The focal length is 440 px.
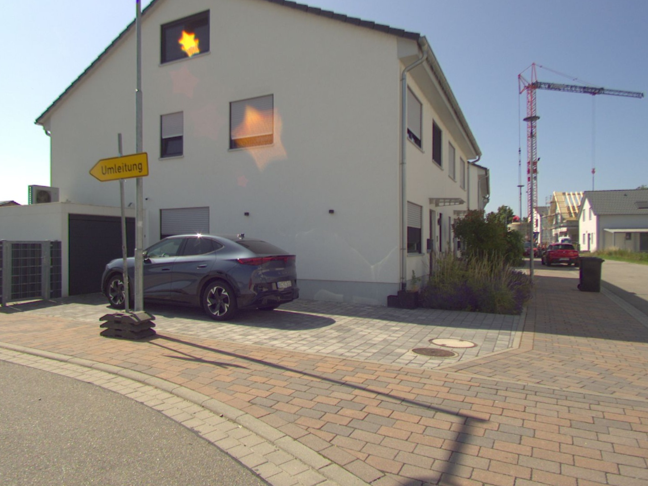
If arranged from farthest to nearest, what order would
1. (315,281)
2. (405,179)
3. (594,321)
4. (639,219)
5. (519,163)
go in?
(519,163)
(639,219)
(315,281)
(405,179)
(594,321)

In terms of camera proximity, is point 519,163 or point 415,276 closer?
point 415,276

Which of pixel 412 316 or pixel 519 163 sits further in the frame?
pixel 519 163

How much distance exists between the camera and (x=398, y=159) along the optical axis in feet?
34.0

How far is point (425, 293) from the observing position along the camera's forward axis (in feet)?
35.5

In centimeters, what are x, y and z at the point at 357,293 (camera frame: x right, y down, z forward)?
(79, 117, 1074)

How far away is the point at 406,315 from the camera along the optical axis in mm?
9004

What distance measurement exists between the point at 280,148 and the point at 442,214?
7073mm

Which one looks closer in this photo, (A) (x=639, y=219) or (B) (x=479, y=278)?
(B) (x=479, y=278)

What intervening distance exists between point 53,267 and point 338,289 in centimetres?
716

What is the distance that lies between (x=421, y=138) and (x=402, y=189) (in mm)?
2993

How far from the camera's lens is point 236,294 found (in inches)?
308

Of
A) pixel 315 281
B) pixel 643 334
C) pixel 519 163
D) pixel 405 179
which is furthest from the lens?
pixel 519 163

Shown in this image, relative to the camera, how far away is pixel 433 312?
9466 millimetres

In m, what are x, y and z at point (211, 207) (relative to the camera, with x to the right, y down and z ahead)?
(-3.21, -0.97, 12.39)

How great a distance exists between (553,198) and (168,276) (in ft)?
254

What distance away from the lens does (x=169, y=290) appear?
8494mm

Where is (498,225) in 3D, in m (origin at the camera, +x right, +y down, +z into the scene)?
(5.82, -0.58, 15.69)

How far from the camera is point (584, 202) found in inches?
2414

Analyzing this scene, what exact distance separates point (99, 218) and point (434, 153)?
10.3 m

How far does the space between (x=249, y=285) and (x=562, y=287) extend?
11769 millimetres

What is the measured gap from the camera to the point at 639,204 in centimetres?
5558

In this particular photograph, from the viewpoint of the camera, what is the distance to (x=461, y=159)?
68.8 feet
